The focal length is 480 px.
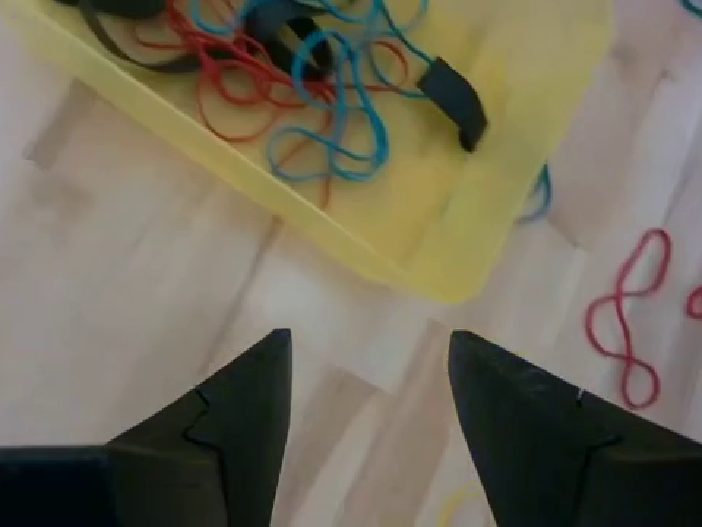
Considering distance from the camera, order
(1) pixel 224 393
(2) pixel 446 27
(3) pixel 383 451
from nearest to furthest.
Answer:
(1) pixel 224 393, (3) pixel 383 451, (2) pixel 446 27

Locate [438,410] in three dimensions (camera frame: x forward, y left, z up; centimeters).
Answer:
(27.0, -4.9, -8.3)

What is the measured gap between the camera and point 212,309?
0.763 feet

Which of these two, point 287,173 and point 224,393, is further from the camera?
point 287,173

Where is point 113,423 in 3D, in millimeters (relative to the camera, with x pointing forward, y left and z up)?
(214, 111, -75)

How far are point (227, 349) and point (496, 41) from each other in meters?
0.248

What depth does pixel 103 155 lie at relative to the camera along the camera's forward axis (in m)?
0.221

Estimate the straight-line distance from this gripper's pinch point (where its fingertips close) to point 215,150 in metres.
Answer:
0.124

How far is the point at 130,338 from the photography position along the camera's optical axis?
0.219 meters

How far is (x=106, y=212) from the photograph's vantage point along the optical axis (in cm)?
21.9

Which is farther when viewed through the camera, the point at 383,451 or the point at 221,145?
the point at 383,451

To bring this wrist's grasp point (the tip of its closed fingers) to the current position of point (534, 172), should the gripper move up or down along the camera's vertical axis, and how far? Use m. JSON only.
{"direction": "up", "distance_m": 0.062}

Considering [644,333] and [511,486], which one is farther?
[644,333]

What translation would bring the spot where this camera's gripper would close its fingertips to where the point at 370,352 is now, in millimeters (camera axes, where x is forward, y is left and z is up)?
(149, -5, -28)

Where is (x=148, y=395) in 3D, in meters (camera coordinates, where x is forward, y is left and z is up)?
(0.220, 0.097, -0.063)

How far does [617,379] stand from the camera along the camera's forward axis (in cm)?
31.5

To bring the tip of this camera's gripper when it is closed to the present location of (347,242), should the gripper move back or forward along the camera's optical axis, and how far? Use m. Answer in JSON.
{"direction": "forward", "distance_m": 0.093}

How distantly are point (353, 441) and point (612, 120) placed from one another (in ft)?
0.899

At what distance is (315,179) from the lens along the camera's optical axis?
25.5cm

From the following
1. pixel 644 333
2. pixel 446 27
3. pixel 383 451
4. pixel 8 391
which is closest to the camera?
pixel 8 391

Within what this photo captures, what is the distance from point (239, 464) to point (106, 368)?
0.595 feet

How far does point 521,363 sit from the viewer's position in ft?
0.289

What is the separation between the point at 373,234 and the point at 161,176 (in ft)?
0.377

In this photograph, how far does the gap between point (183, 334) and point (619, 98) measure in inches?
12.77

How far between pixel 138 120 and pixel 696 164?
1.245ft

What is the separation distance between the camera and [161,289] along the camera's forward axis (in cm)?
22.5

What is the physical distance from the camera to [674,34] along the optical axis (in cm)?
35.9
